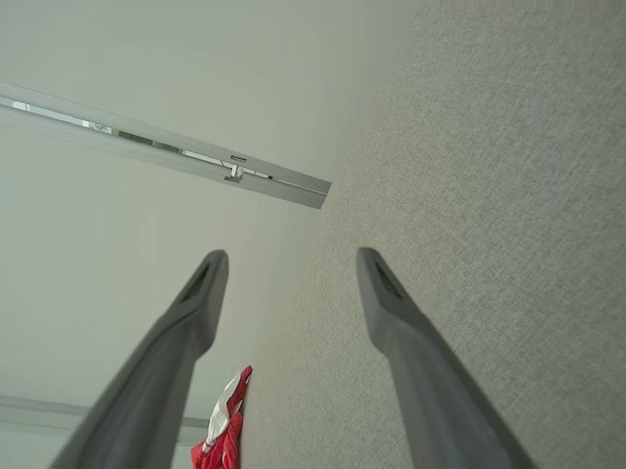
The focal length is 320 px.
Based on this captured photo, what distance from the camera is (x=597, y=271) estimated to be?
0.461ft

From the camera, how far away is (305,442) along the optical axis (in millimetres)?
323

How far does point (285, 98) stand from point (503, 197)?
22.32 inches

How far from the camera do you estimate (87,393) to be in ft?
3.372

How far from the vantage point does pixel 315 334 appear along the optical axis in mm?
359

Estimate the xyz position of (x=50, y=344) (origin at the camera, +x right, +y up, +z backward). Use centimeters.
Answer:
(-79.9, -33.9, -89.5)

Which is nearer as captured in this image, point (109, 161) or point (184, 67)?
point (184, 67)

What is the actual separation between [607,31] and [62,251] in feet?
3.236

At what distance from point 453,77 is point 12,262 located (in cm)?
102.4

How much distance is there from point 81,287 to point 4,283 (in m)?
0.201

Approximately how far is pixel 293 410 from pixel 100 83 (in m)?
0.674

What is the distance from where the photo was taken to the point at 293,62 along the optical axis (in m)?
0.632

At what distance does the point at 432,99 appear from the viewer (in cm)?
27.0

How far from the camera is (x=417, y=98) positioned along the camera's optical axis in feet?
0.958

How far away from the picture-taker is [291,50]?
619 mm

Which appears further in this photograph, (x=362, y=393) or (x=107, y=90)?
(x=107, y=90)

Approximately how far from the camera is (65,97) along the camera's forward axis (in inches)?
23.16

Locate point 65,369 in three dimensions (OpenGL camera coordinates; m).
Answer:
(-0.801, -0.441, -0.957)

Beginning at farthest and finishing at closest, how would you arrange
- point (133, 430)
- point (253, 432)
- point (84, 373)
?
point (84, 373) > point (253, 432) > point (133, 430)

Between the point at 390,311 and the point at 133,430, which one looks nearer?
the point at 133,430

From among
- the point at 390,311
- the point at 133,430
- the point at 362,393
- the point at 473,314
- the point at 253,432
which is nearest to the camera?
the point at 133,430

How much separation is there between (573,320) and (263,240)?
72.7cm

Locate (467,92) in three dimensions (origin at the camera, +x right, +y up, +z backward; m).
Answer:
(0.107, 0.098, -0.233)
